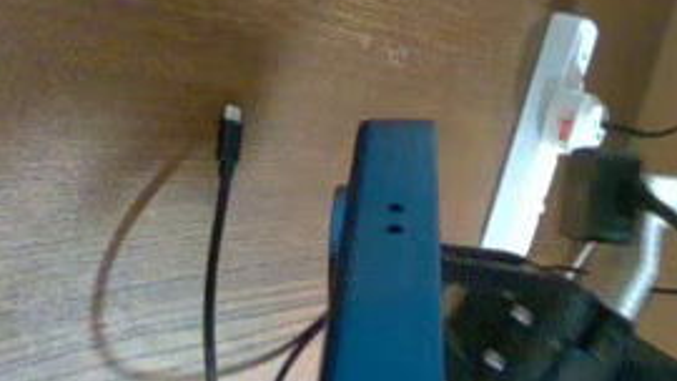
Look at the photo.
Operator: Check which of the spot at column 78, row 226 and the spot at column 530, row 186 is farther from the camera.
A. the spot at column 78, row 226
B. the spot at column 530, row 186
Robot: B
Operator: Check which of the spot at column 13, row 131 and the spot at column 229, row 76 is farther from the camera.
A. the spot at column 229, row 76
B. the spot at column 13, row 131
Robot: A
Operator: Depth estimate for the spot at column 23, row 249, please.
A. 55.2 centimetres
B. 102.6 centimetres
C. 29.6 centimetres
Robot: C
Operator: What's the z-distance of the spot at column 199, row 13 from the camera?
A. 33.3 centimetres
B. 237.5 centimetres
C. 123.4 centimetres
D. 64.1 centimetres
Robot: A
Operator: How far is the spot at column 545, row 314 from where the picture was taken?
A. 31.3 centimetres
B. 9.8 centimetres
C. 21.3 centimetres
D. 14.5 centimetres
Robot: A
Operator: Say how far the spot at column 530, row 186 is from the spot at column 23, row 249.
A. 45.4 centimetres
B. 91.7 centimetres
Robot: A
